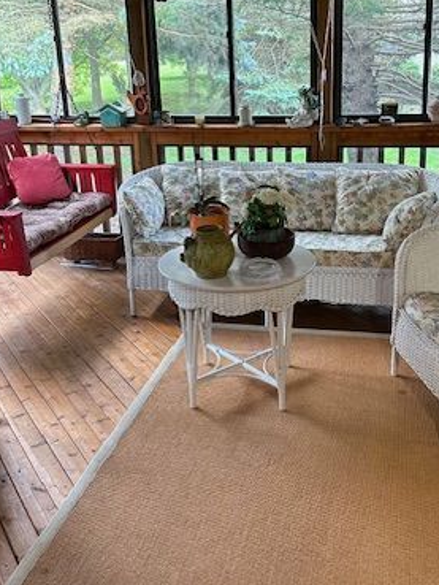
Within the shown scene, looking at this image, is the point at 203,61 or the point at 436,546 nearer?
the point at 436,546

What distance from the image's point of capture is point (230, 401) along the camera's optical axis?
11.1ft

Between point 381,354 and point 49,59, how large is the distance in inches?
135

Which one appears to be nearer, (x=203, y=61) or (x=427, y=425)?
(x=427, y=425)

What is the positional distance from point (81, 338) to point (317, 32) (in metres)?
2.60

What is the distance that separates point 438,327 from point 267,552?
3.86 ft

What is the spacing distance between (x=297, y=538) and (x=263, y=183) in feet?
8.14

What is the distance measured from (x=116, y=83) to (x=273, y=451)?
339 centimetres

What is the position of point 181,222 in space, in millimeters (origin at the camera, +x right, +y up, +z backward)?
(-246, 455, -4543)

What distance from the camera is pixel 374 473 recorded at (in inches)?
113

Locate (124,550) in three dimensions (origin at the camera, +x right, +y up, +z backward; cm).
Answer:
(-33, -88, -254)

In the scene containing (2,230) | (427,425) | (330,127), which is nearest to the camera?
(427,425)

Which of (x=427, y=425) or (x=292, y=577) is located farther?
(x=427, y=425)

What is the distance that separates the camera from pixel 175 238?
4.28 m

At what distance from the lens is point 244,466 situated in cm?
292

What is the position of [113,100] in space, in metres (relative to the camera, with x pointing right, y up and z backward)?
(-0.83, 1.49, -5.37)

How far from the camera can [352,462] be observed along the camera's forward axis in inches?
115

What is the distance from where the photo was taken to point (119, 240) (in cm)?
524

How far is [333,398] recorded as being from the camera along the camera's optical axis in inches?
133

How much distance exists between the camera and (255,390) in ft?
11.4

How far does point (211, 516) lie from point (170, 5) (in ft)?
12.3

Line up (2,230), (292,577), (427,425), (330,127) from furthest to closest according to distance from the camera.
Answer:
1. (330,127)
2. (2,230)
3. (427,425)
4. (292,577)

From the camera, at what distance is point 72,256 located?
5376 millimetres
